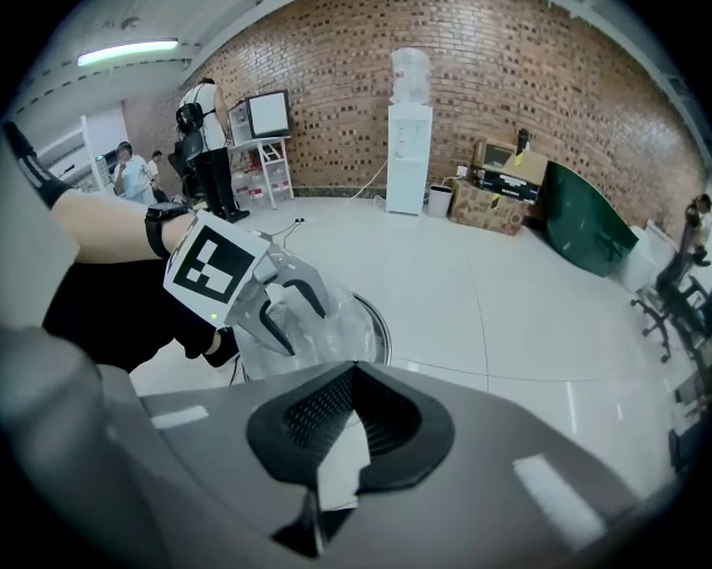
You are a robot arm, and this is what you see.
The spot at pixel (318, 192) is it farther from camera than the spot at pixel (459, 327)?
Answer: Yes.
What is the true 3D distance from the spot at pixel (465, 192) to the spot at pixel (385, 348)? No need to be exact. Say it as you would aloud.
Answer: One thousand three hundred fifty-one millimetres.
Does the camera see the spot at pixel (248, 217) from a shorter distance than the spot at pixel (465, 192)?
Answer: No.
Please compute the straight-line distance between the spot at pixel (248, 217) and the spot at pixel (436, 245). No need to be exact. Say it as you would aloud.
Answer: One thousand eight hundred forty-nine millimetres.
From the camera, how far is the spot at pixel (436, 245)? No need to be exact. Say it as you would aloud.
Answer: Nine hundred seventy-eight millimetres.
